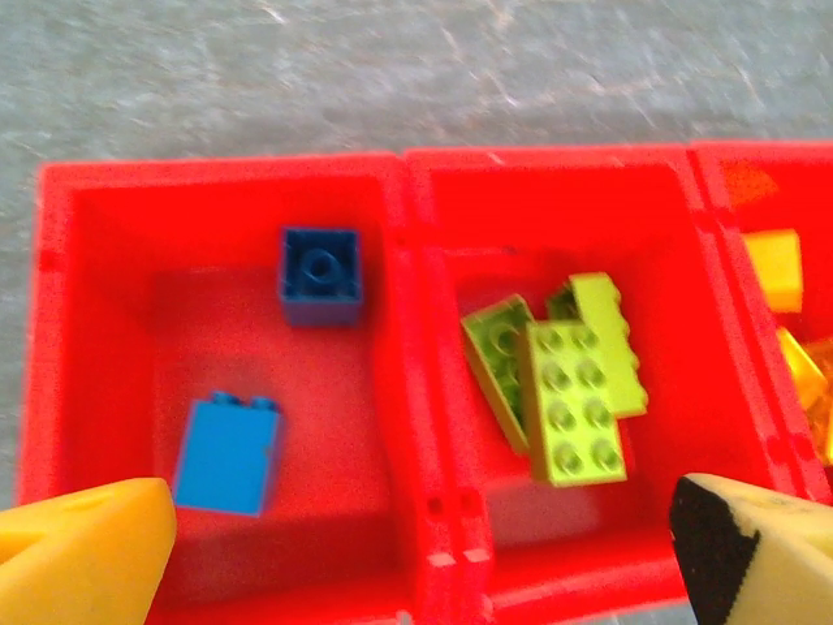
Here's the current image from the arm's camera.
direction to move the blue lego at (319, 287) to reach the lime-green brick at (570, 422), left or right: right
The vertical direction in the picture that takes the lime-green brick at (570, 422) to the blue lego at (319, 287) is up.
